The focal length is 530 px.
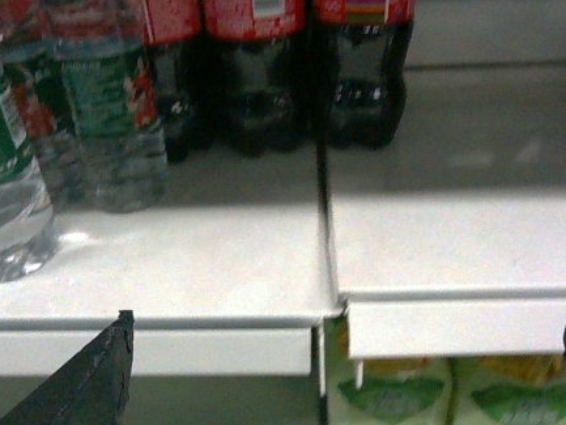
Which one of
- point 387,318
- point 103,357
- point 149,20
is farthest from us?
point 149,20

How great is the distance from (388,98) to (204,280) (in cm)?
21.0

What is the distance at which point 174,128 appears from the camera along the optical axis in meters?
0.43

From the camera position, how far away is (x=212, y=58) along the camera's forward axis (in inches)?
16.31

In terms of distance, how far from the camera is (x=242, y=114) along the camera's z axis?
1.416 feet

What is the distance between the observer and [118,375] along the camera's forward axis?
0.305 feet

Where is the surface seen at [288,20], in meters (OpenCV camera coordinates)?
(0.004, -0.143, 0.388)

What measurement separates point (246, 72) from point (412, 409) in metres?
0.29

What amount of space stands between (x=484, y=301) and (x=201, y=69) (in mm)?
277

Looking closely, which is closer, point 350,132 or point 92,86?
point 92,86

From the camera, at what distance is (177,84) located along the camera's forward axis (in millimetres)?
413

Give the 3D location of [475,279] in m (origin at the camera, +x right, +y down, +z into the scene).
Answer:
(0.109, 0.038, 0.294)

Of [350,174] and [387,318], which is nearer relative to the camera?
[387,318]

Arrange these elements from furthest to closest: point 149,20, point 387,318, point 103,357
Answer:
1. point 149,20
2. point 387,318
3. point 103,357

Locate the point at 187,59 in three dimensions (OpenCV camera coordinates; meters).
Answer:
(-0.074, -0.119, 0.407)

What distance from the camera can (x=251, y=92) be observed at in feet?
1.38

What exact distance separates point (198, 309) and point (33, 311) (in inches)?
3.82

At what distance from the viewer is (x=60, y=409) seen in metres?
0.07

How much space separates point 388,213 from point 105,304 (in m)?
0.19

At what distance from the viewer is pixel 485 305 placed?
28.1cm

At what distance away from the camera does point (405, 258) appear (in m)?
0.31

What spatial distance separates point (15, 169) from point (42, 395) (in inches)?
10.36

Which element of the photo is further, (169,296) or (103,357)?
(169,296)
